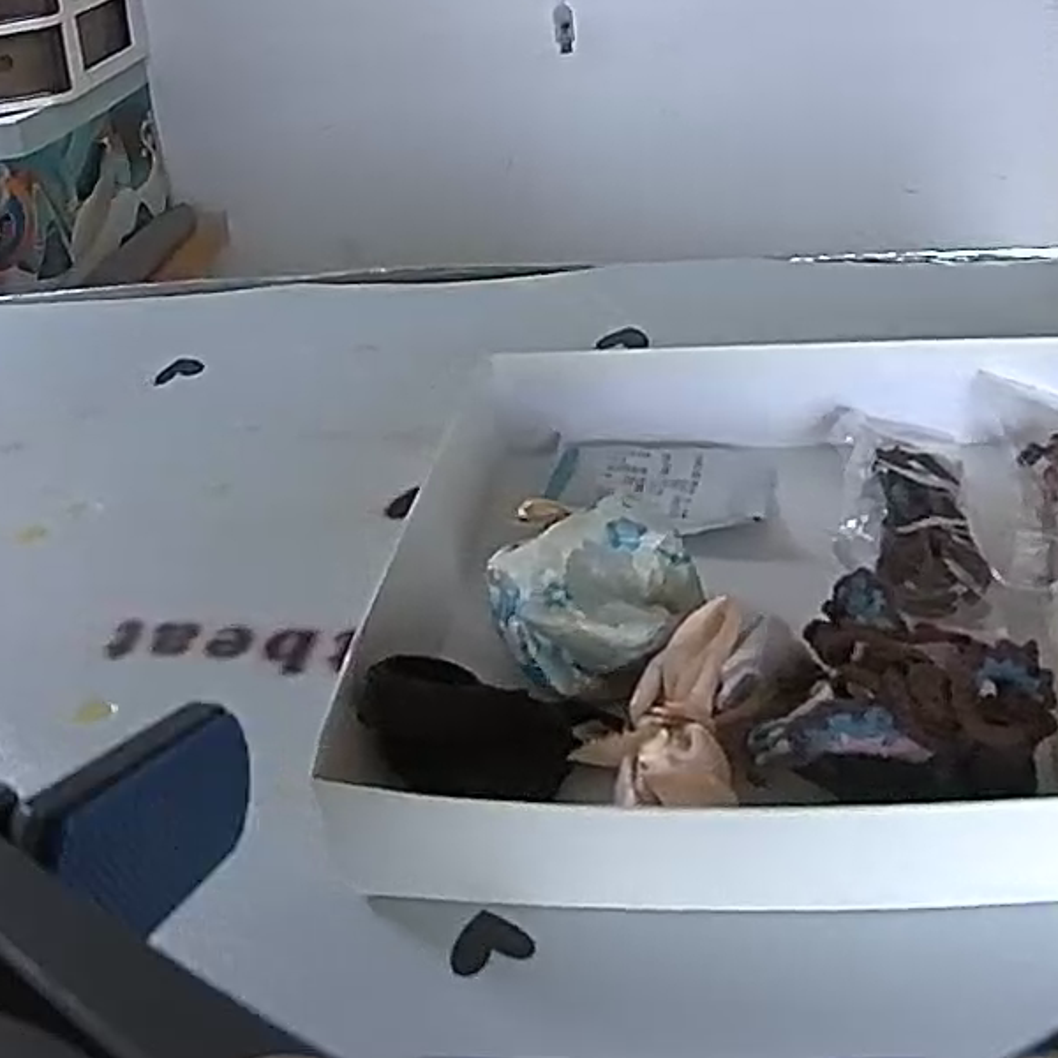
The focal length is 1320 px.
* **pale bench position in the image:** (39, 506)
* **estimated width of the blue flowered pouch:** 7.3 centimetres
* **estimated depth of the black scrunchie:** 39.4 centimetres
